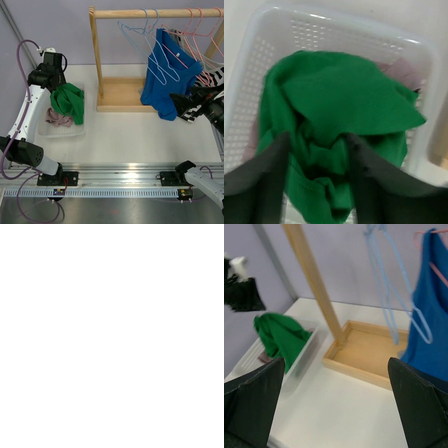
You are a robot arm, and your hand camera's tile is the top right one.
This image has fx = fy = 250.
The spot at (268, 55) lies at roughly 37.9 centimetres from the camera.
Between the spot at (383, 190) and the spot at (370, 33), the more distant from the lens is the spot at (370, 33).
The white basket seen at (245, 85) appears at a camera distance of 34.5 centimetres.
Of the spot at (338, 1) and the spot at (246, 107), the camera is farther from the spot at (338, 1).
The z-distance from the camera to the spot at (277, 51) is 39.6 centimetres.
In this image, the depth of the spot at (438, 163) is roughly 39.0 centimetres.
